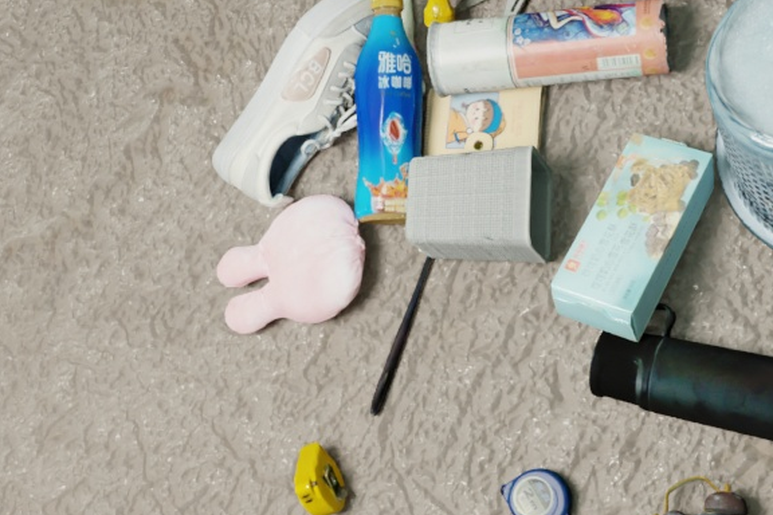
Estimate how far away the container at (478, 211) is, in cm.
109.1
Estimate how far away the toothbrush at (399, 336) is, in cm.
113.4
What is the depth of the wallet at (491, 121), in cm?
115.3
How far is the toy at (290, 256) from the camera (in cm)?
116.7
